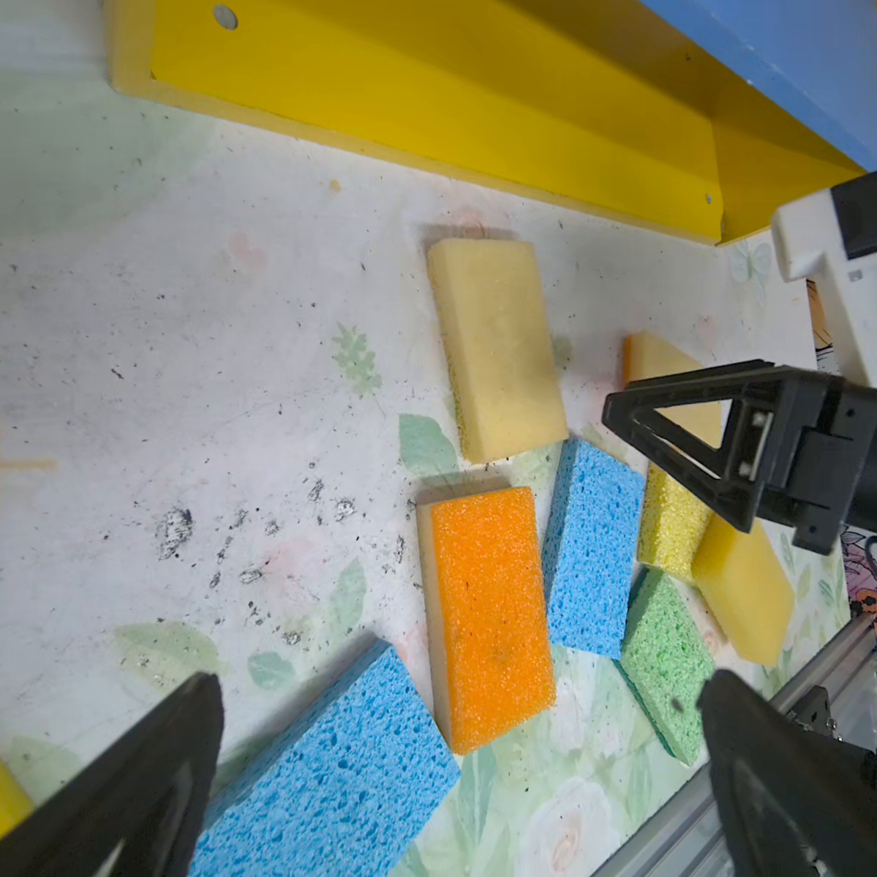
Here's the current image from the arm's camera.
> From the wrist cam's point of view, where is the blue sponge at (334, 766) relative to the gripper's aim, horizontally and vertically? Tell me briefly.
Move 5.3 centimeters to the left and 12.6 centimeters down.
